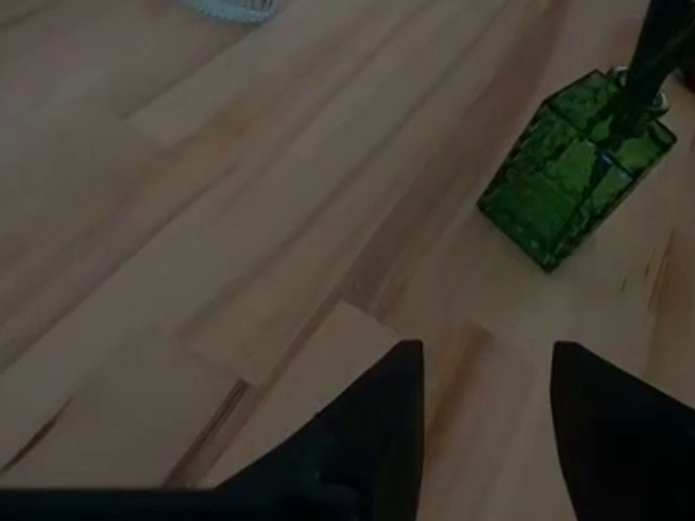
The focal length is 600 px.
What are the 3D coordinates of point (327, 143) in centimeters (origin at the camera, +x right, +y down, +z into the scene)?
(-0.9, -5.6, 29.6)

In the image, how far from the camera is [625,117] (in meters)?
0.24

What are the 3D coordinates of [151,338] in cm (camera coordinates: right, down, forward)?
(-6.7, 2.7, 22.0)

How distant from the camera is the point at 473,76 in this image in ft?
1.19

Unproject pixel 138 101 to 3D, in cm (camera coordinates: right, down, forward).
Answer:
(-9.0, -7.0, 28.1)

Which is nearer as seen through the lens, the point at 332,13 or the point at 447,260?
the point at 447,260

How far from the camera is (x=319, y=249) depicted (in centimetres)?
26.0

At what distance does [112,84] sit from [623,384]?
264 mm

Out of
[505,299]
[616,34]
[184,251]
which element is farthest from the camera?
[616,34]

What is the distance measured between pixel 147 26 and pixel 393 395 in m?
0.28

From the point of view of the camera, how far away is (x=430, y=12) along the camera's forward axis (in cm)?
38.9

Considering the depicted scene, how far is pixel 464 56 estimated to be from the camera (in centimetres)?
37.0

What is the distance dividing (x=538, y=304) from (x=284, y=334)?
0.391ft

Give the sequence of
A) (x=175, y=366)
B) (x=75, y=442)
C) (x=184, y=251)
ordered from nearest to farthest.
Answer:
(x=75, y=442)
(x=175, y=366)
(x=184, y=251)

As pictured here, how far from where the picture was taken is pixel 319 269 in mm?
253

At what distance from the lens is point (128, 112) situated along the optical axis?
27.6cm

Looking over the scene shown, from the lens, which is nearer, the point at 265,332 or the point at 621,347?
the point at 265,332

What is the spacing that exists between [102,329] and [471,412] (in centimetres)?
13.7

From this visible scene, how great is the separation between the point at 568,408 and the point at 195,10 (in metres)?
0.30

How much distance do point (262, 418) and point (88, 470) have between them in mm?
53

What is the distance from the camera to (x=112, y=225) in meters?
0.24

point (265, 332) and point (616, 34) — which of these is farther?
point (616, 34)

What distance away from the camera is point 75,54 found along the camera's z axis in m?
0.29
